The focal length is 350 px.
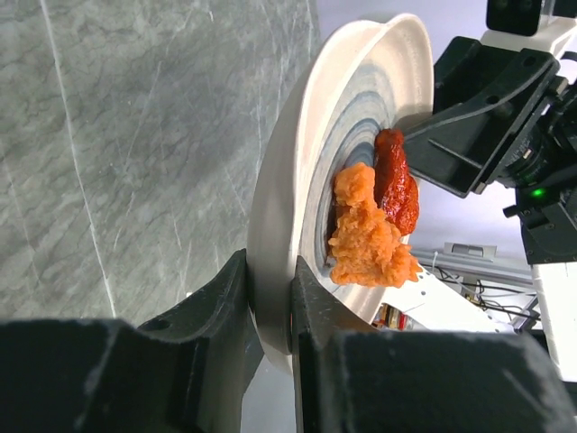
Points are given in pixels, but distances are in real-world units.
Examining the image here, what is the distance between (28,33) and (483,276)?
845 millimetres

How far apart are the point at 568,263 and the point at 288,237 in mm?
340

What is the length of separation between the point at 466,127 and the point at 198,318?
0.735ft

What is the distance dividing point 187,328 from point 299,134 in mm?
69

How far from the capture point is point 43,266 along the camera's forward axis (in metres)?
0.22

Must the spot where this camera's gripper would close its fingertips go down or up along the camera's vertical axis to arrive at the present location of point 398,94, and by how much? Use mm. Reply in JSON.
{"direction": "up", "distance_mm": 91}

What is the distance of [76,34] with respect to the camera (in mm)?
217

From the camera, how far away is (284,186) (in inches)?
4.55

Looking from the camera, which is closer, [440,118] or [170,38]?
[440,118]

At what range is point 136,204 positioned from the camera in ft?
0.90

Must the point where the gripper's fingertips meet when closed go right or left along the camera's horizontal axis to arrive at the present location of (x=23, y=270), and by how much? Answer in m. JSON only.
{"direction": "left", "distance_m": 0.150}

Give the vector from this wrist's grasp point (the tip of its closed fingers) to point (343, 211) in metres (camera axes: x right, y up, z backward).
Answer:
(0.035, 0.021, -0.034)

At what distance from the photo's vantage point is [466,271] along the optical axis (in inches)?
30.70

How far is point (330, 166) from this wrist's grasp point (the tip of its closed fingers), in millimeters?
56

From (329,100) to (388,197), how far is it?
0.09 meters

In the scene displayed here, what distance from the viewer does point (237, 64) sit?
368 millimetres

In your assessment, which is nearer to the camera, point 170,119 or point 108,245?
point 108,245

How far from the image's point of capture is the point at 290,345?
1.30 inches

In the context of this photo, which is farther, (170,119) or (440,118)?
(170,119)

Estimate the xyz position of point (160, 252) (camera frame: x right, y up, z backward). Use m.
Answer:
(-0.109, -0.029, -0.302)

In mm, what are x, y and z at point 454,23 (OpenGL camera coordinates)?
(243, 283, -505)

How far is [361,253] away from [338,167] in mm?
46

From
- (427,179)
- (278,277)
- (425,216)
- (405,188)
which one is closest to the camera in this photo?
(278,277)

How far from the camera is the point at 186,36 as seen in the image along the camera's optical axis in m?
0.30

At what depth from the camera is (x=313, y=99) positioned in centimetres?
11.9

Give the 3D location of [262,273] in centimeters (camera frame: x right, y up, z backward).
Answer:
(-0.8, -1.8, -11.7)

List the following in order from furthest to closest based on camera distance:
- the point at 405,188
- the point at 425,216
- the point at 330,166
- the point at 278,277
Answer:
the point at 425,216
the point at 405,188
the point at 330,166
the point at 278,277
